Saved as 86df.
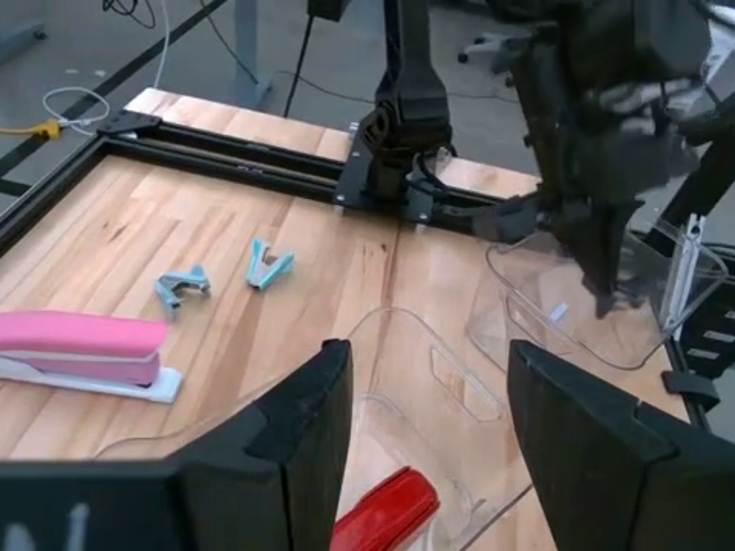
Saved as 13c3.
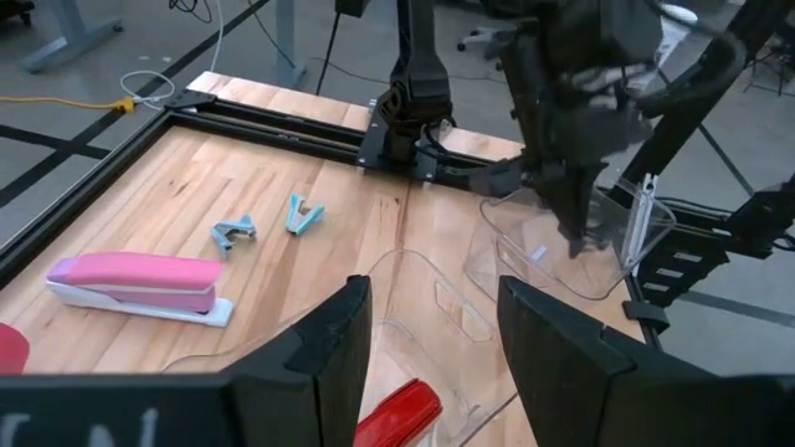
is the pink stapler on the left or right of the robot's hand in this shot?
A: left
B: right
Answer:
A
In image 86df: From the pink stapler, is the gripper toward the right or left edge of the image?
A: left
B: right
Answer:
B
